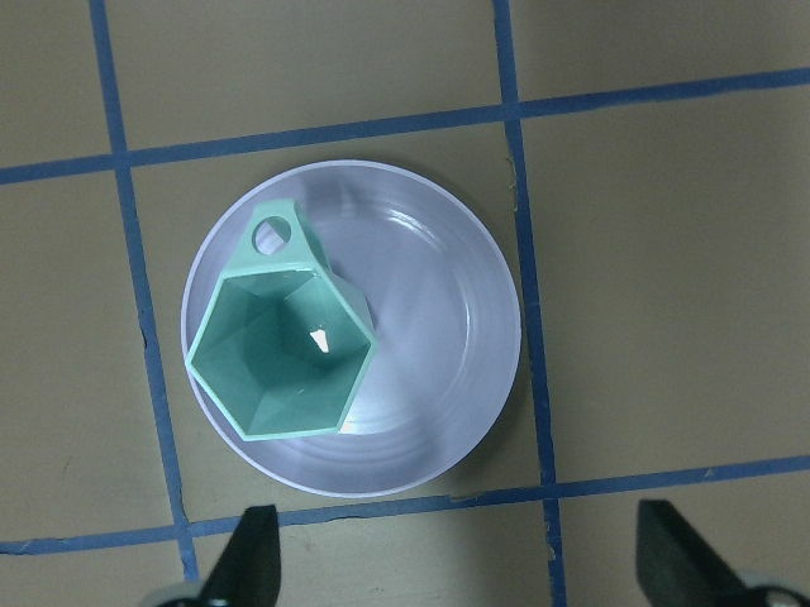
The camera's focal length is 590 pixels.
Query: hmm, the plate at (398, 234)... left of my hand or right?
Result: left
Query: tell me up or down in the wrist image to point at the plate
Result: up
Query: What's the distance from my viewpoint to the plate?
Result: approximately 36.2 cm
